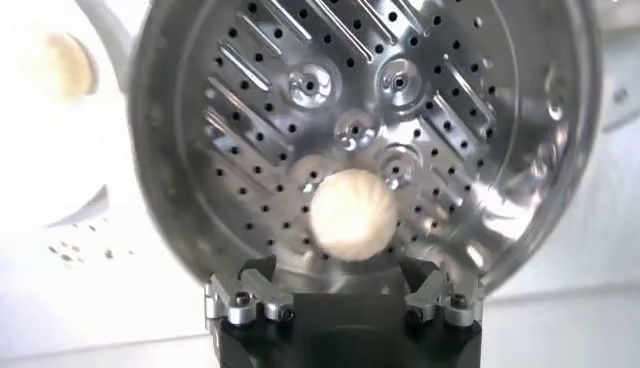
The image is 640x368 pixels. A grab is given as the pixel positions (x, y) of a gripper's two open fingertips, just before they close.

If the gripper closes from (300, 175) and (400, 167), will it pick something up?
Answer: No

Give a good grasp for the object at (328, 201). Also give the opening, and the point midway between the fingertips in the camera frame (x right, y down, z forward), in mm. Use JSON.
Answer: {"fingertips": [[303, 229], [401, 190]], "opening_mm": 90, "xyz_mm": [24, 19, 283]}

